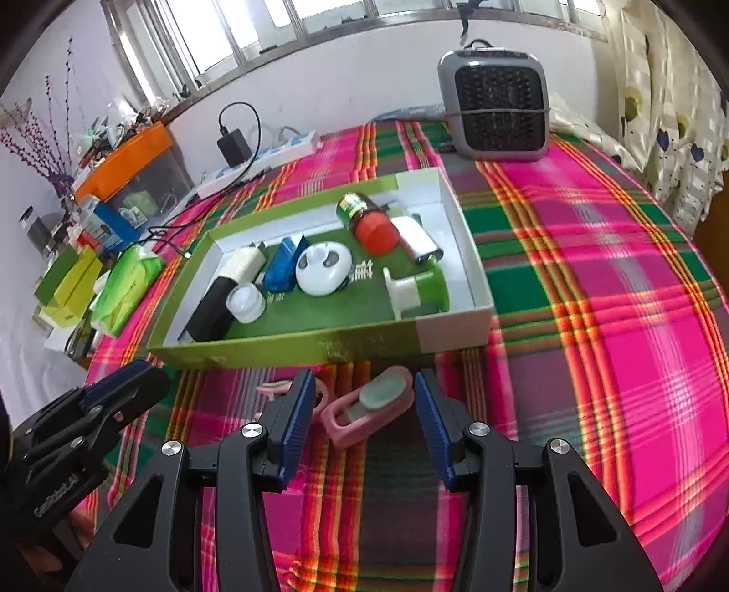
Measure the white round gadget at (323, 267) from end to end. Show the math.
Real span ≈ 3.9 cm
Edge pixels: (323, 242), (323, 296)
Span in the image = 296 − 242 = 54 px
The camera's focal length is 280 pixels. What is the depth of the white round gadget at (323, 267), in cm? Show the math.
Depth = focal length × real span ÷ span in the image = 280 × 3.9 ÷ 54 = 20.2 cm
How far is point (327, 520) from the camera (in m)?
0.109
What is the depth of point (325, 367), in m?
0.164
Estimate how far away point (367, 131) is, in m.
0.429
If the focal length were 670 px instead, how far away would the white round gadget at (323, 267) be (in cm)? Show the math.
Depth = focal length × real span ÷ span in the image = 670 × 3.9 ÷ 54 = 48.4 cm
